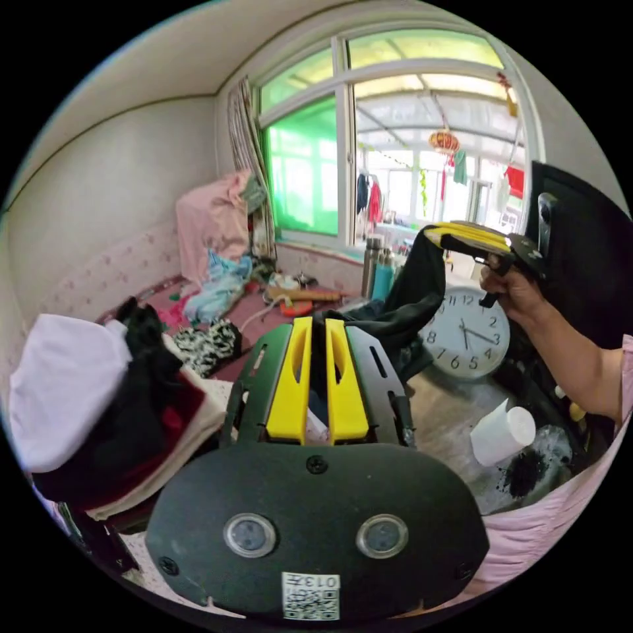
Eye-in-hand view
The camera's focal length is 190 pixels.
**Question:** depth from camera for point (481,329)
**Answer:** It's 0.574 metres away.

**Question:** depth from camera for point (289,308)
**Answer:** It's 1.106 metres away.

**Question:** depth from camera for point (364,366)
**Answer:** It's 0.086 metres away.

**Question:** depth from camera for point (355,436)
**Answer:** It's 0.060 metres away.

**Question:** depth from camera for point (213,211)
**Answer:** It's 1.251 metres away.

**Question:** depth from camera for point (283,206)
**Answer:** It's 1.634 metres away.

